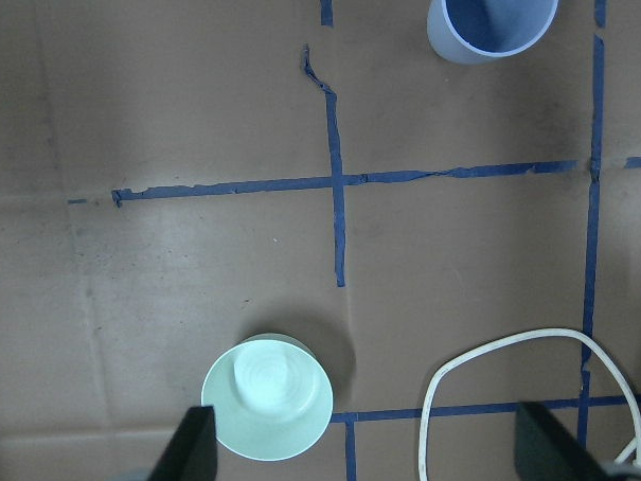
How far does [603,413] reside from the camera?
491mm

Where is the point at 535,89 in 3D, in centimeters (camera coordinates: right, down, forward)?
(19.1, -13.4, 42.8)

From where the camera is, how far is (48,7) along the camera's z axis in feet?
1.373

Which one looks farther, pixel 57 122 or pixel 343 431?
pixel 343 431

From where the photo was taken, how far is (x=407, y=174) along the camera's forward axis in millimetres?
444

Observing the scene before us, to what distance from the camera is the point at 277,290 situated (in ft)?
1.538

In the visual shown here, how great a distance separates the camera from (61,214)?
456 mm

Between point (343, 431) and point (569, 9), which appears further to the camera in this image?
point (343, 431)

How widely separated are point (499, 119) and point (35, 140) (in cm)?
41.7

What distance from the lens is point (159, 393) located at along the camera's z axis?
0.493 metres

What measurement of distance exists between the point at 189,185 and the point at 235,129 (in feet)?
0.220

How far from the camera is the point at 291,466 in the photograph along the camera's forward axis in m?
0.508

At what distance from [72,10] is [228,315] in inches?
11.87

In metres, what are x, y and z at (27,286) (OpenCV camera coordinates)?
(-0.279, 0.044, 0.471)

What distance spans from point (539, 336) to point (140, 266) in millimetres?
389

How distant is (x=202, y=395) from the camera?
448mm

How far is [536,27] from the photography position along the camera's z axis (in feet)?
1.113

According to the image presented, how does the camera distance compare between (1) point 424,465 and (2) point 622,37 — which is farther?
(1) point 424,465

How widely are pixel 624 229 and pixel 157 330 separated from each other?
1.491 feet

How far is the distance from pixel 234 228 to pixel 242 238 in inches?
0.47

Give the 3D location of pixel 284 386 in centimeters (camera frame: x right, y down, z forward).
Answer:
(-3.5, 14.3, 48.5)
